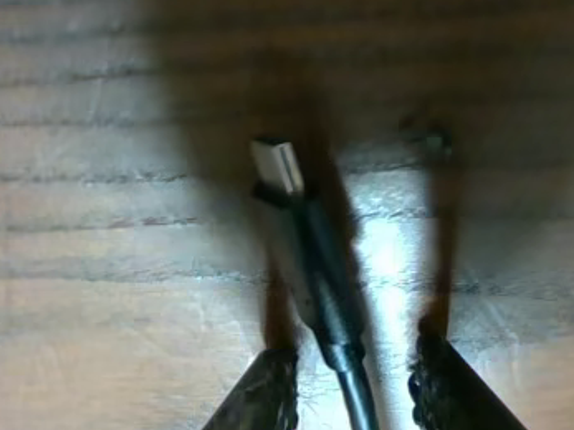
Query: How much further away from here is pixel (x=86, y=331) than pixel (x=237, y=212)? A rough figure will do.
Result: 20 mm
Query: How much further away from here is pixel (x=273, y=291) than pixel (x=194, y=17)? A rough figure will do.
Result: 26 mm
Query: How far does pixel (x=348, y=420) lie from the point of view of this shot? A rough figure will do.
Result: 109 mm
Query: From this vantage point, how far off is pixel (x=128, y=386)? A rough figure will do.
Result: 108 mm
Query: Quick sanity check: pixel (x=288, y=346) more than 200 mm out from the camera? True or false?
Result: False
